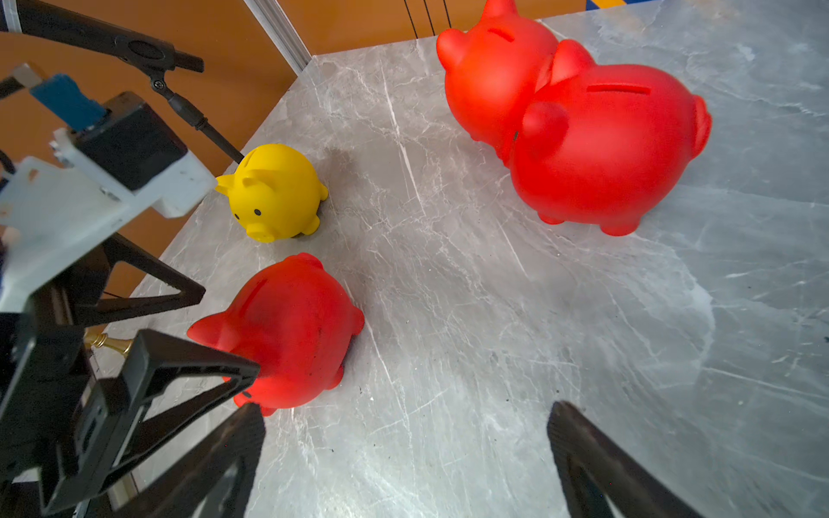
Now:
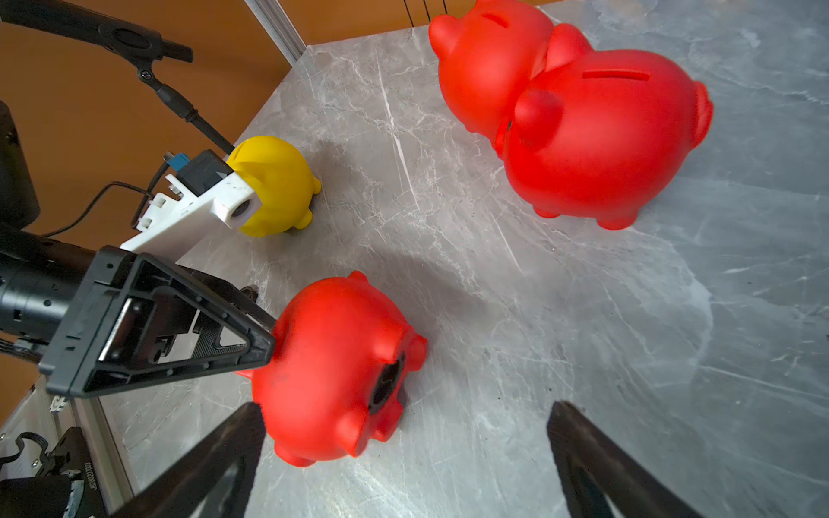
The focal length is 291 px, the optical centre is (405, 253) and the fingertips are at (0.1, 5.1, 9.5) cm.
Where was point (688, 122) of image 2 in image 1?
[687, 133]
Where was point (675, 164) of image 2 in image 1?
[676, 173]
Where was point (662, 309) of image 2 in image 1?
[666, 313]
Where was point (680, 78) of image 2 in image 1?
[680, 92]
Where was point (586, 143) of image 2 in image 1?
[590, 154]
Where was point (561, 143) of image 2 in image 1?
[566, 153]
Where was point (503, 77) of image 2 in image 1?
[508, 89]
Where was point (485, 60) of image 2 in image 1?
[490, 72]
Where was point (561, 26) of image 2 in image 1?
[565, 42]
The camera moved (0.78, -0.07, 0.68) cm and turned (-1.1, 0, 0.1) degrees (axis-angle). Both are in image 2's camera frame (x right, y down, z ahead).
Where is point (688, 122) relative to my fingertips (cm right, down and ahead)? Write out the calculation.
Same point in image 1: (687, 133)
Lens distortion: small
Without the rotation = (687, 133) rotated by (1.1, 0, -0.1) degrees = (689, 126)
Shift in y = 126 - 122 = 4 px, too small to triangulate
Depth ≈ 16.3 cm
Right of the camera ≈ 15.9 cm
Down from the camera ≈ -6.8 cm
Offset = (right, down, depth) - fingertips = (15.9, -6.8, 16.3) - (0.1, 5.1, 9.5) = (15.8, -11.9, 6.8) cm
Would closing now pinch that exact spot? no
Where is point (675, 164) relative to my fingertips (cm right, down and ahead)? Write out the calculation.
Same point in image 1: (676, 173)
Lens distortion: small
Without the rotation = (676, 173) rotated by (1.1, 0, -0.1) degrees = (677, 166)
Shift in x = 677 - 675 = 2 px, too small to triangulate
Depth ≈ 17.3 cm
Right of the camera ≈ 16.1 cm
Down from the camera ≈ -4.9 cm
Offset = (right, down, depth) - fingertips = (16.1, -4.9, 17.3) - (0.1, 5.1, 9.5) = (16.0, -10.0, 7.8) cm
Would closing now pinch that exact spot? no
